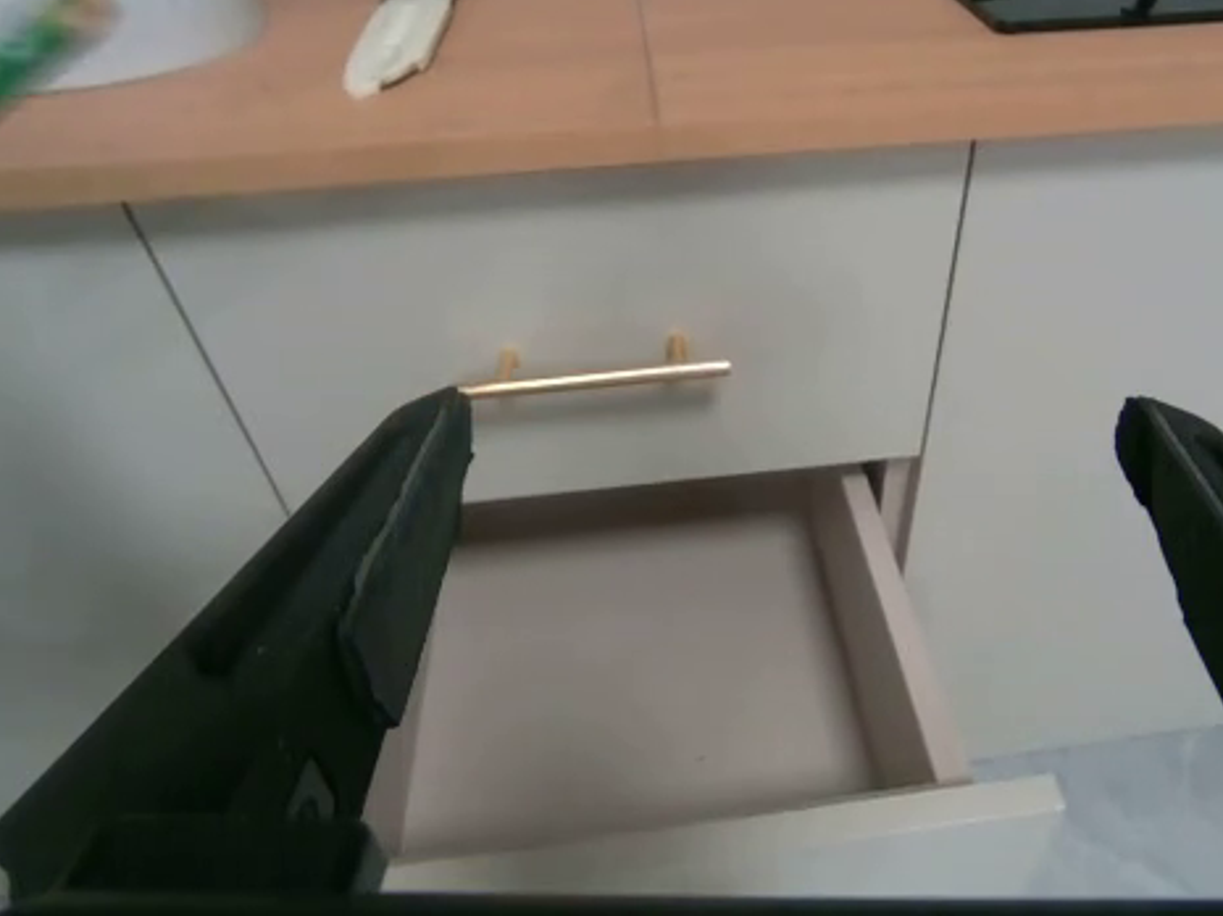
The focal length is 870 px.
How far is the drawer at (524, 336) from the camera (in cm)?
39.1
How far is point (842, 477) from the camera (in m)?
0.50
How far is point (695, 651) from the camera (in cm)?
54.2
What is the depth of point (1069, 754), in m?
0.74
